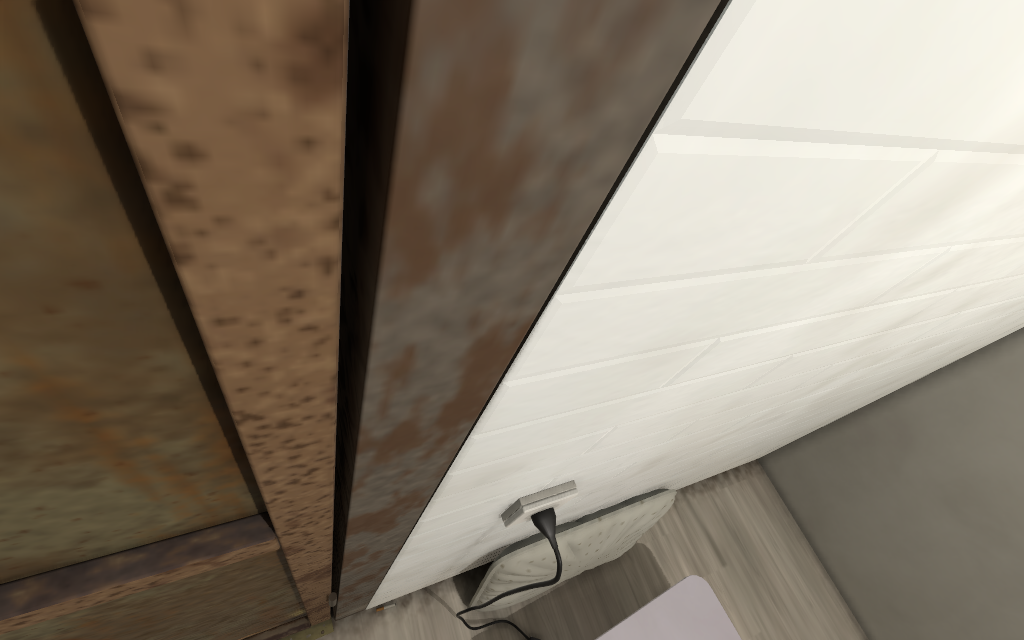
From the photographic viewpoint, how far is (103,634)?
0.570m

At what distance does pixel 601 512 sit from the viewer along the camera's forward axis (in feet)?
3.880

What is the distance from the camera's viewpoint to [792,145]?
170 mm

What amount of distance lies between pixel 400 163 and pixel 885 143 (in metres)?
0.196

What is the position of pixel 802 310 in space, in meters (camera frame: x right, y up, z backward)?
(0.214, 0.007, -0.350)

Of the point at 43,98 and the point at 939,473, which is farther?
the point at 939,473

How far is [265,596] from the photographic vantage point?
745 millimetres

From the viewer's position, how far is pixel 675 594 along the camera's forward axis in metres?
1.227

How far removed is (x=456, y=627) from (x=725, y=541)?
971 mm

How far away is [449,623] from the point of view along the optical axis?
1.274m

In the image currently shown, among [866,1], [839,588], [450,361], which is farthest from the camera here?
[839,588]

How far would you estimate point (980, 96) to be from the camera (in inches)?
7.34

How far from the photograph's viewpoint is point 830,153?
18.3 cm

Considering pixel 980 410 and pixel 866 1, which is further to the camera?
pixel 980 410

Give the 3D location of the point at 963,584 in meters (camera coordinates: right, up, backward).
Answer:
(1.281, -0.750, -1.350)

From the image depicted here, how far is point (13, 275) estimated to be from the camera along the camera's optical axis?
143 mm

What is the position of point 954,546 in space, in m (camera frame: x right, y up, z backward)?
(1.262, -0.646, -1.357)

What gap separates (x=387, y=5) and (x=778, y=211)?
0.178 meters

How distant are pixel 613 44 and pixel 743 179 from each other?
0.090m

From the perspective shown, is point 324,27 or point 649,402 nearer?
point 324,27

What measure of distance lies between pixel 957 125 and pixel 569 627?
1.500m

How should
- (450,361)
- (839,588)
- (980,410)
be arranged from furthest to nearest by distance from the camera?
(839,588), (980,410), (450,361)

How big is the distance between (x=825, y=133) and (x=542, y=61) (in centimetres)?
12.2
